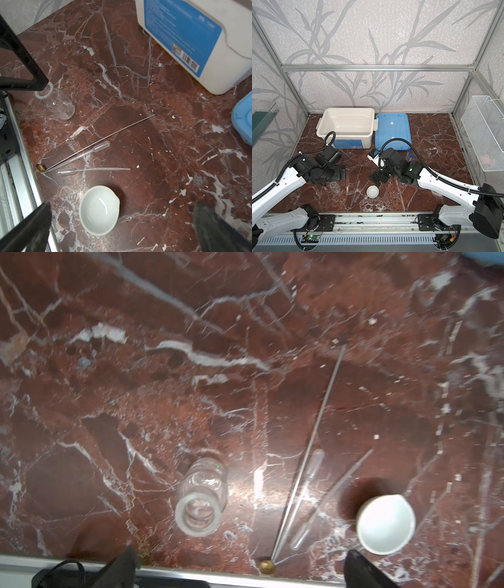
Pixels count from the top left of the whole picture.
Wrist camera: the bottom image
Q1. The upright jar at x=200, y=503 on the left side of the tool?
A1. Yes.

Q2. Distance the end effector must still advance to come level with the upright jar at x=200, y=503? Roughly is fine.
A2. 7 centimetres.

